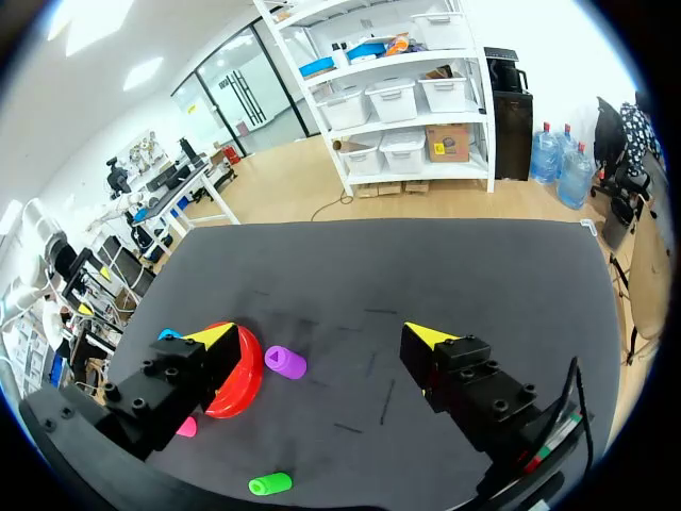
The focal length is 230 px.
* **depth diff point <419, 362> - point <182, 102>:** -3.1 metres
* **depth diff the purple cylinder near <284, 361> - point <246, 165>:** -3.5 metres
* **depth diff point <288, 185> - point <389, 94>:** 1.4 metres
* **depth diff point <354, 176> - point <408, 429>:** 1.5 metres
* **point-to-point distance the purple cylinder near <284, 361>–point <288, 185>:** 2.3 metres
